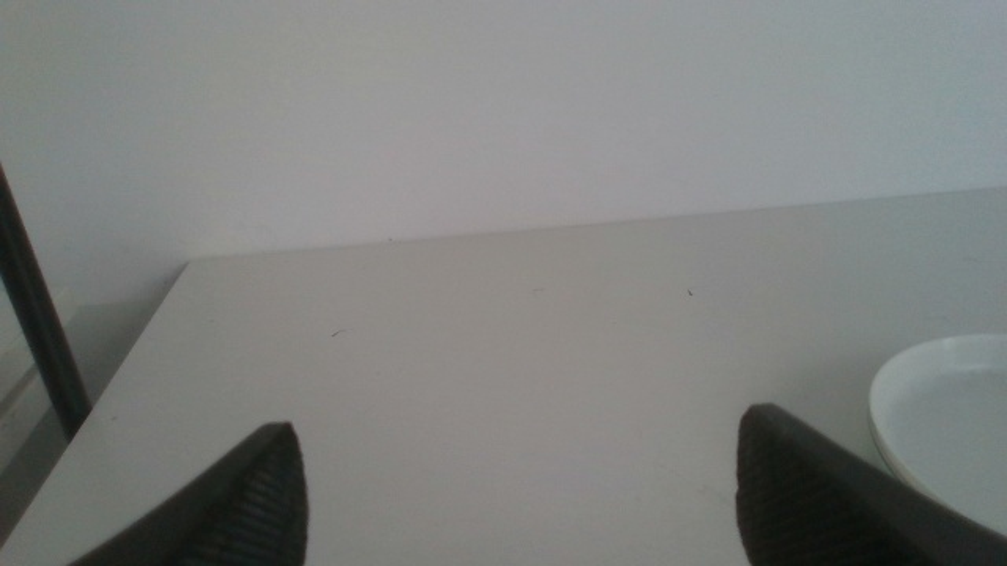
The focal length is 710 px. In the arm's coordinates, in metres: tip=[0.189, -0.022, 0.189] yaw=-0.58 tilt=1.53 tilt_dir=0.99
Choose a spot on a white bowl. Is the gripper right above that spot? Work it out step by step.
White bowl: at (952, 417)
Going straight down, the gripper lands: below the image
Error right in the image ≈ 0.226 m
Error up in the image ≈ 0.209 m
Image right, in the arm's axes = (cos(yaw), sin(yaw)) = (cos(-0.58), sin(-0.58)) = (0.836, -0.548)
Image up, in the arm's axes = (-sin(yaw), cos(yaw)) = (0.548, 0.836)
Move = error right * image right + error up * image up = 0.226 * (0.836, -0.548) + 0.209 * (0.548, 0.836) = (0.303, 0.051) m
Target = tip + move = (0.189, -0.022) + (0.303, 0.051) = (0.492, 0.029) m
Length of the move = sqrt(0.303^2 + 0.051^2) = 0.307 m
Lined up (within 0.02 m)? 0.307 >= 0.02, so no
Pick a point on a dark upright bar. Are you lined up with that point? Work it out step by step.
Dark upright bar: at (38, 315)
Going straight down, the gripper lands: below the image
Error right in the image ≈ -0.263 m
Error up in the image ≈ 0.262 m
Image right, in the arm's axes = (cos(yaw), sin(yaw)) = (cos(-0.58), sin(-0.58)) = (0.836, -0.548)
Image up, in the arm's axes = (-sin(yaw), cos(yaw)) = (0.548, 0.836)
Move = error right * image right + error up * image up = -0.263 * (0.836, -0.548) + 0.262 * (0.548, 0.836) = (-0.076, 0.363) m
Target = tip + move = (0.189, -0.022) + (-0.076, 0.363) = (0.113, 0.341) m
Length of the move = sqrt((-0.076)^2 + 0.363^2) = 0.371 m
Lined up (within 0.02 m)? 0.371 >= 0.02, so no
